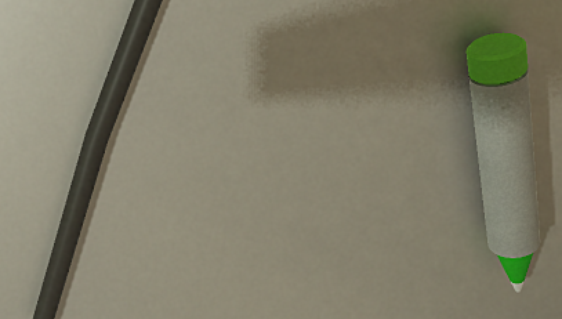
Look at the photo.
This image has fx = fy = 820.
[request] I need to know if the marker at (506, 149) is closer than 10 cm to the camera. Yes or no?
[reply] No.
[request] Pixel (236, 61) — depth? Measure in centimetres.
[reply] About 23.1 cm.
[request] please estimate depth for pixel (515, 260)
Measure in centimetres.
[reply] About 26.7 cm.
